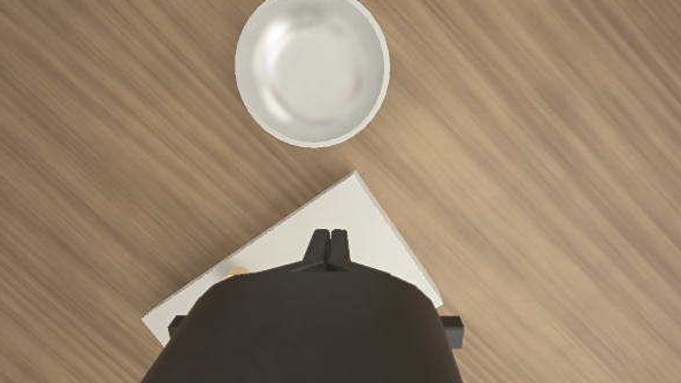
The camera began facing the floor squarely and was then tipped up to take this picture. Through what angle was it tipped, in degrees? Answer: 13
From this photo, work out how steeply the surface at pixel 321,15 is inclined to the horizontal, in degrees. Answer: 42
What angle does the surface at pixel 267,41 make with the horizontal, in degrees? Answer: 45
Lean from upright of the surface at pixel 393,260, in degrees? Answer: 90
